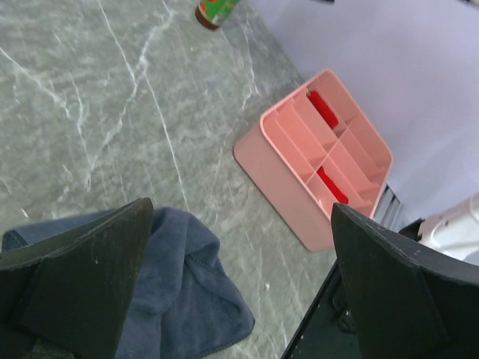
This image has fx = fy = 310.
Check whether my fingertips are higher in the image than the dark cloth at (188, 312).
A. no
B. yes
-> B
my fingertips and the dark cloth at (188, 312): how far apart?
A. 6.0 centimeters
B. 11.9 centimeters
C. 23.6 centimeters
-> C
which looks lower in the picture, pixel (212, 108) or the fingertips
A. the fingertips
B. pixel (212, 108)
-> A
